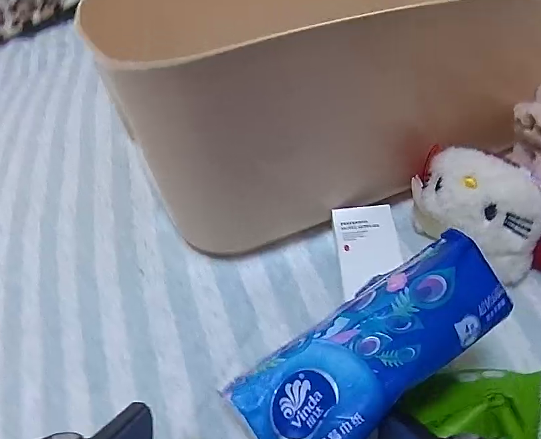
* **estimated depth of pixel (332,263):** 24.7 cm
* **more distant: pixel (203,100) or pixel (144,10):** Pixel (144,10)
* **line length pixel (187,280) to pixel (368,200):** 10.3 cm
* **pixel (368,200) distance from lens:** 26.1 cm
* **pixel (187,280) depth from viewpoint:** 24.9 cm
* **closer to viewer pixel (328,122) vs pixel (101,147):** Pixel (328,122)
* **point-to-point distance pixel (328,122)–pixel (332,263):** 7.2 cm
